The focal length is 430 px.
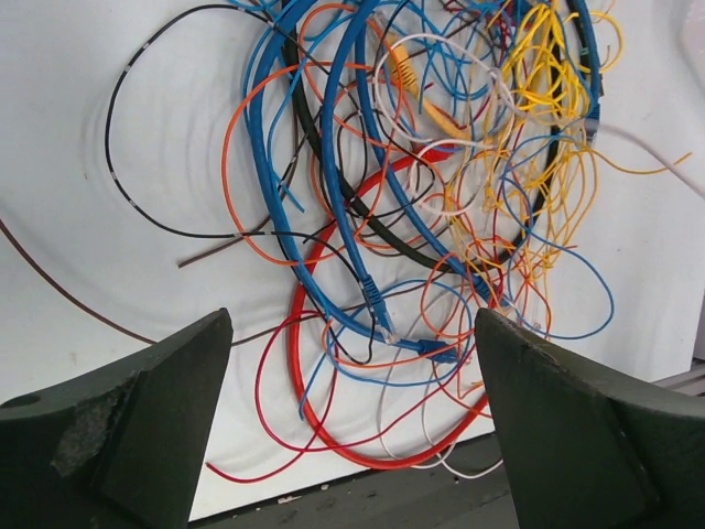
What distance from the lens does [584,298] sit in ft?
1.37

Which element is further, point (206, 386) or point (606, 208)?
point (606, 208)

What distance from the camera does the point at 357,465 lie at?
0.937 feet

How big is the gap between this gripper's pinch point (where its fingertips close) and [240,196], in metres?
0.10

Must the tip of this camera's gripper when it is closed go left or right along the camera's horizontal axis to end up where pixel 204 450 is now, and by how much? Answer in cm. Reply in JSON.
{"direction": "left", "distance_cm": 4.2}

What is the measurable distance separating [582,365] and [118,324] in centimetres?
18.6

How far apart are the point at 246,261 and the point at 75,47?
113 mm

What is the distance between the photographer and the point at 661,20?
1.382 feet

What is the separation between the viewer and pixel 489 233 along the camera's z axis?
1.052 ft

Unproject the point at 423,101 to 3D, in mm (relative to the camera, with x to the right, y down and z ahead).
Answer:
(41, -100, 259)

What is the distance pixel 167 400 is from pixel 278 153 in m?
0.15

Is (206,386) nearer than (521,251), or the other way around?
(206,386)

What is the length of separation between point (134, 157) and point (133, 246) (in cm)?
3.9

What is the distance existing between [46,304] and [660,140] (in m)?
0.56

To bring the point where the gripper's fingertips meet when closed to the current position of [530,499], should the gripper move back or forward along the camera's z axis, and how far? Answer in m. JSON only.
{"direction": "back", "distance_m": 0.046}

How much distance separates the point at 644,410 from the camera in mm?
65

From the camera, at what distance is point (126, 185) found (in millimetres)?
187

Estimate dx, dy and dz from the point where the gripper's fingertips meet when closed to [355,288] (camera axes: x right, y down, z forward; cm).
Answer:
(0.1, -0.5, 11.3)

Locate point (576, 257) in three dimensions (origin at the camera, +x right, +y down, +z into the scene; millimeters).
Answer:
(205, -10, 399)

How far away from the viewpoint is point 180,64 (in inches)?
7.53

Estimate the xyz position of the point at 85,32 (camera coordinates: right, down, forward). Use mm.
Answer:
(-108, -94, 171)

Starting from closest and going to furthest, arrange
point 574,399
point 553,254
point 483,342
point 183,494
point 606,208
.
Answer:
point 574,399 → point 183,494 → point 483,342 → point 553,254 → point 606,208

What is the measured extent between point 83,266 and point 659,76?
534mm

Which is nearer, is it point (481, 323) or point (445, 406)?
point (481, 323)

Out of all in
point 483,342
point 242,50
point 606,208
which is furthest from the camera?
point 606,208

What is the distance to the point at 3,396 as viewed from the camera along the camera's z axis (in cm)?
17.3

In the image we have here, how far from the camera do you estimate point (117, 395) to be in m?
0.08
